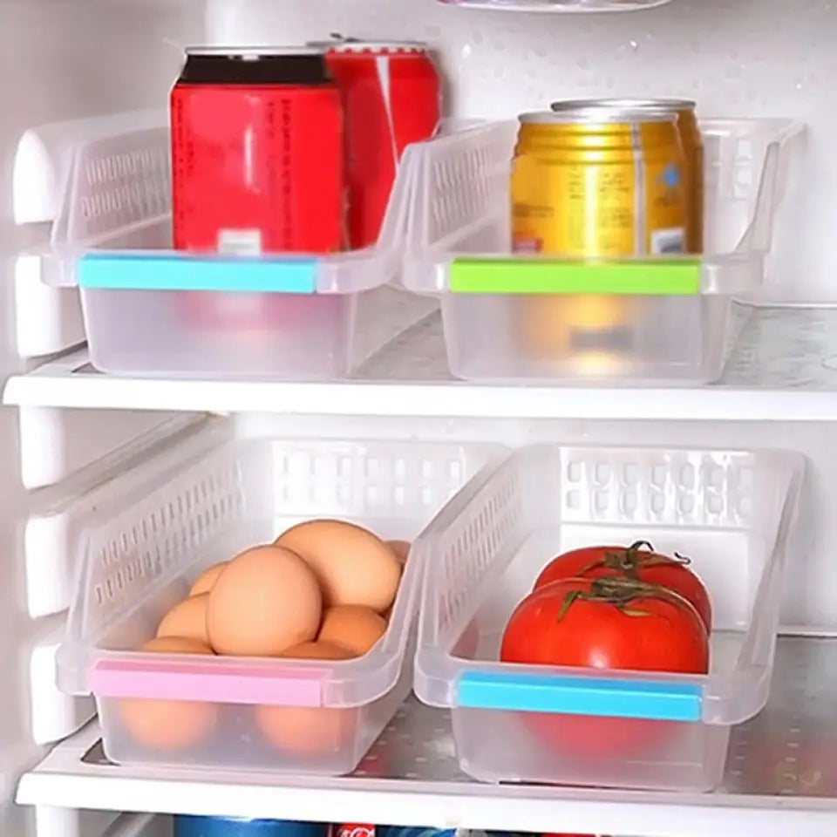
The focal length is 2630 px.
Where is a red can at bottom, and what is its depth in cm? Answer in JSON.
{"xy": [257, 166], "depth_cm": 101.6}
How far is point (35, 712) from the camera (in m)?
1.076
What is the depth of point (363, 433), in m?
1.323
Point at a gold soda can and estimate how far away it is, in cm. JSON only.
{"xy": [595, 217], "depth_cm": 101.7}
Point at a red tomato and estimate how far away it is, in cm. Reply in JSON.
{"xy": [604, 646], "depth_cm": 102.5}
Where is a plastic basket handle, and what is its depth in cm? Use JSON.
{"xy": [576, 277], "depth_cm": 99.1}
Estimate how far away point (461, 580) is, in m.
1.120
